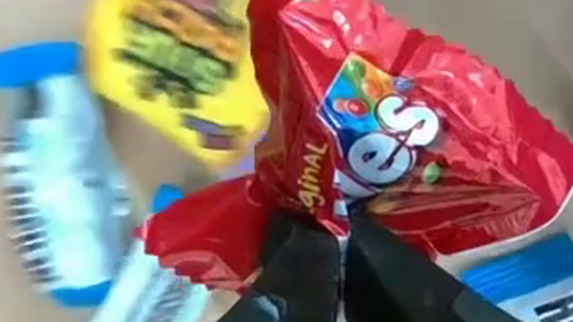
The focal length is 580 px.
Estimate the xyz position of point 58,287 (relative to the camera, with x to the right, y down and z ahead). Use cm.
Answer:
(-7.3, 4.0, 18.8)

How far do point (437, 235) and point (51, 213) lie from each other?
12.3 cm

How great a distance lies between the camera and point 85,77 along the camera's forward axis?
184mm

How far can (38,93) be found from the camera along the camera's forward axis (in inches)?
7.06

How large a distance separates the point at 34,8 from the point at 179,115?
0.07 meters

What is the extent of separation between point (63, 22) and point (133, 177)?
0.187 feet

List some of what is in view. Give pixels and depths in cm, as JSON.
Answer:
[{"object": "red candy", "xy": [414, 149], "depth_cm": 10.1}]

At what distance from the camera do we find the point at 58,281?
0.19m

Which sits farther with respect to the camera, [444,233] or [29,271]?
[29,271]

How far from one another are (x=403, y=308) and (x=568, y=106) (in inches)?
4.88

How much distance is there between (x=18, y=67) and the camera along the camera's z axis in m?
0.18

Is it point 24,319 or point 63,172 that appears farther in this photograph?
point 24,319

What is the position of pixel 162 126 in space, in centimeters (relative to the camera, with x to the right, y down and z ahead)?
(-3.8, -1.1, 18.1)

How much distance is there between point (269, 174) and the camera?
110 mm

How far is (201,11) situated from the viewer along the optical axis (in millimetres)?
172

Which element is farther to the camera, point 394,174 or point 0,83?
point 0,83

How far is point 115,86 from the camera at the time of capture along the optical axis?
0.600ft

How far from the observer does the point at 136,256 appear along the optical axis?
0.18 meters
